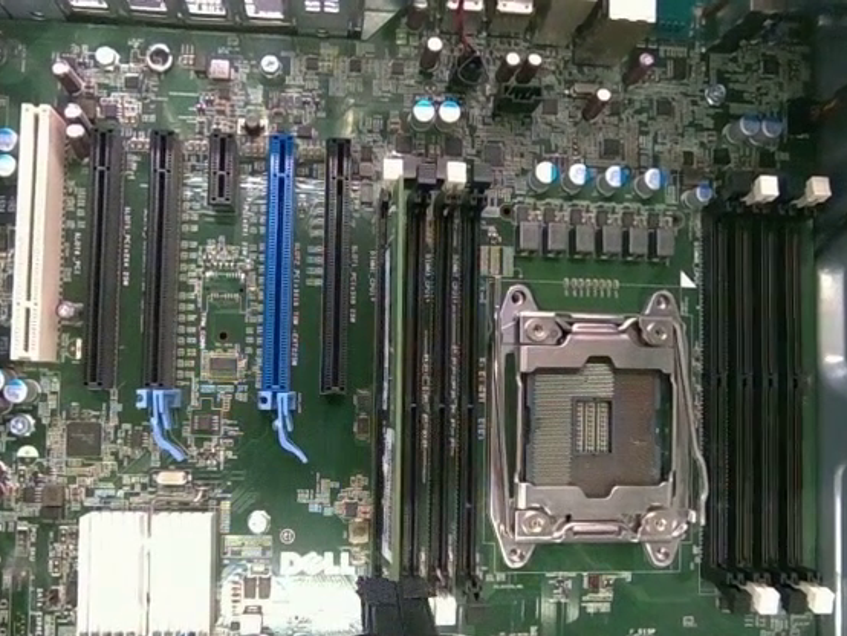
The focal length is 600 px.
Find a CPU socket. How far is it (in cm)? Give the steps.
Pixel: (598, 421)
Edges: (597, 315), (597, 541)
Apparent size = 541 − 315 = 226 px
Real size ≈ 8.3 cm
Distance from the camera = focal length × real size / apparent size = 600 × 8.3 / 226 = 22.0 cm
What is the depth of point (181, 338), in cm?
21.6
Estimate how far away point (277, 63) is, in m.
0.220
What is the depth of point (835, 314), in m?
0.229
